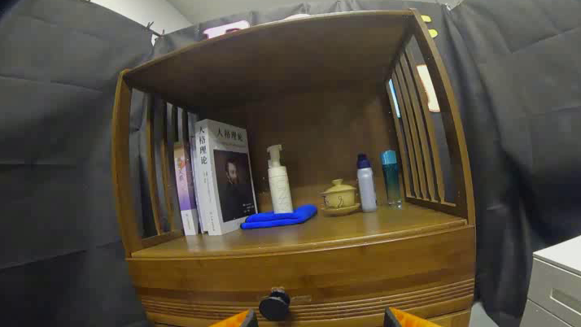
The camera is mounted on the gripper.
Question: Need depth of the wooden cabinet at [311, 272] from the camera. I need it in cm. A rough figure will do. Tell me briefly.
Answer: Somewhere near 31cm.

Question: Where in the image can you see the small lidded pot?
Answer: [340, 197]

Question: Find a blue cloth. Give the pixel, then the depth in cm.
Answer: [281, 217], 53cm

